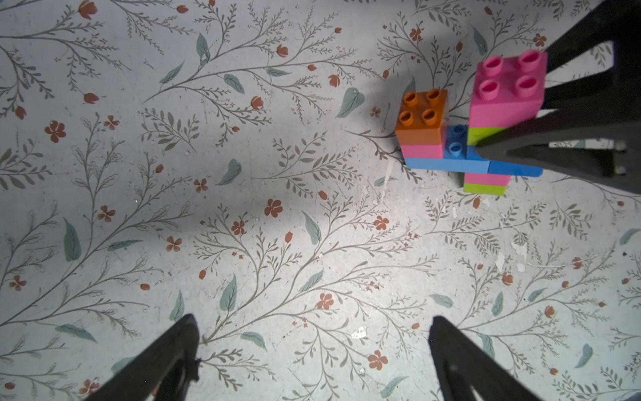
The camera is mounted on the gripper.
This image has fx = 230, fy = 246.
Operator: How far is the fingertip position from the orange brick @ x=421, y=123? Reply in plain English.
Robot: The gap between the jaw tips and the orange brick @ x=421, y=123 is about 14.4 cm.
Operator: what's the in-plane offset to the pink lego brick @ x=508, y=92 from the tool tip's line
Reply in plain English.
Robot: For the TCP to aim directly at the pink lego brick @ x=508, y=92, the required in-plane correction is 10.5 cm right and 8.2 cm up.
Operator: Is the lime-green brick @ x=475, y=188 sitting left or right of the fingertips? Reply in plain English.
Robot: To center on the lime-green brick @ x=475, y=188, the arm must translate right.
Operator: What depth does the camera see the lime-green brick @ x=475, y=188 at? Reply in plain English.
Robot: From where the picture was taken, the lime-green brick @ x=475, y=188 is about 20.7 cm away.
